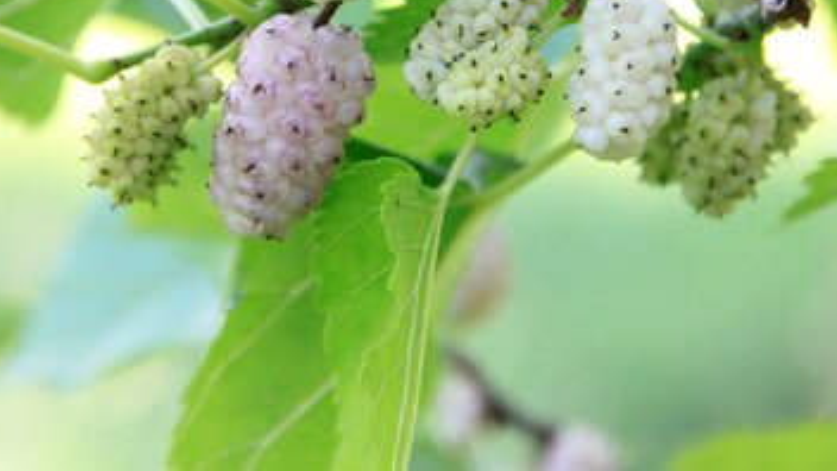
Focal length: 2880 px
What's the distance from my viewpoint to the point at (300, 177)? Depth: 12.2 in.
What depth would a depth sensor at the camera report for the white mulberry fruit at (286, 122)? Maybe 12.1 in.
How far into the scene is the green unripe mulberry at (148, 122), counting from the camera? 12.5 in from the camera.
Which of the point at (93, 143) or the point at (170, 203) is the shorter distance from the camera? The point at (93, 143) is nearer.
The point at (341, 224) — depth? Its depth is about 12.5 in.
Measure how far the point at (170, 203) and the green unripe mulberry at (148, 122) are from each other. 5.0 in or so.
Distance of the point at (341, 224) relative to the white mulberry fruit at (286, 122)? Roughly 0.7 in in a straight line.
